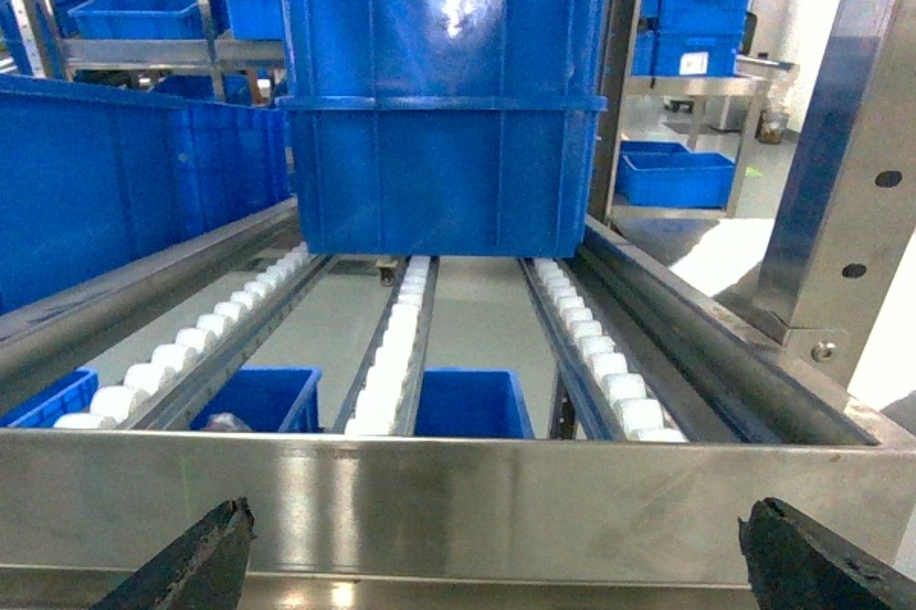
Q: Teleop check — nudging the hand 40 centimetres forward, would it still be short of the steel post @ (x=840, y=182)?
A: No.
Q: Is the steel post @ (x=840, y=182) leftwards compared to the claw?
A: No.
